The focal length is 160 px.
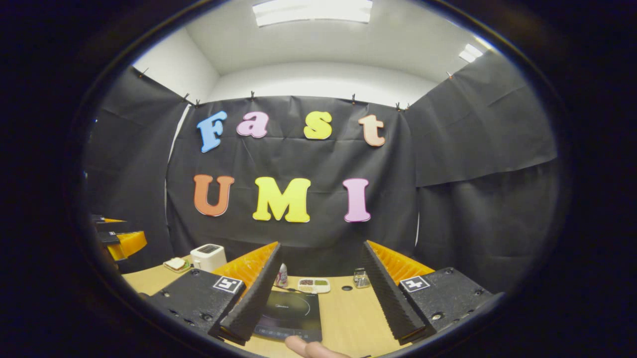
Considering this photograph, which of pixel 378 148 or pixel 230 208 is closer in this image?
pixel 230 208

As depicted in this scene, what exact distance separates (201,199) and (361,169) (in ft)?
3.735

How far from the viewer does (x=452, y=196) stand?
653 mm

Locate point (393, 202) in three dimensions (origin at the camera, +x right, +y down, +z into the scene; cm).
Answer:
(49.7, 15.1, 98.9)

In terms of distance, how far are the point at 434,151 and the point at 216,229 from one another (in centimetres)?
155.1

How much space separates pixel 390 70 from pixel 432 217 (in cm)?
271.1

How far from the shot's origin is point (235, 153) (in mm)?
1002

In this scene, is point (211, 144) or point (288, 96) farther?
point (288, 96)

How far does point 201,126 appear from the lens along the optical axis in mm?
1018

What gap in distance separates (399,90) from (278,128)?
192.5cm

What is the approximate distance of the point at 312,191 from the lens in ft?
3.321

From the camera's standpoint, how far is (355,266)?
904mm

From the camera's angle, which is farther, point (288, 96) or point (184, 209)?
point (288, 96)

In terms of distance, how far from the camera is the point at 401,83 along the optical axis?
5.847ft

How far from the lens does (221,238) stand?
0.869 metres

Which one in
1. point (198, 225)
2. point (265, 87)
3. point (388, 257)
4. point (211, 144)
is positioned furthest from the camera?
point (265, 87)

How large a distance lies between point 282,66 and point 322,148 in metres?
2.027

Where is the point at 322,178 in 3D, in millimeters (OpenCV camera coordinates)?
(18, -30, 1031)

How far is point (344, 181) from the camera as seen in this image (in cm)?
102.5

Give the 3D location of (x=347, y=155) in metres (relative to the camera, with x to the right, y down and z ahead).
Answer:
(0.190, -0.206, 1.055)

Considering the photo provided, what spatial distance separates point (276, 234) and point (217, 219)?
43.4 centimetres

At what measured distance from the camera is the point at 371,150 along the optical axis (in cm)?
107.9

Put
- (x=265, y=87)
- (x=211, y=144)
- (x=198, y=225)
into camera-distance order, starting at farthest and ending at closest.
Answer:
(x=265, y=87) → (x=211, y=144) → (x=198, y=225)
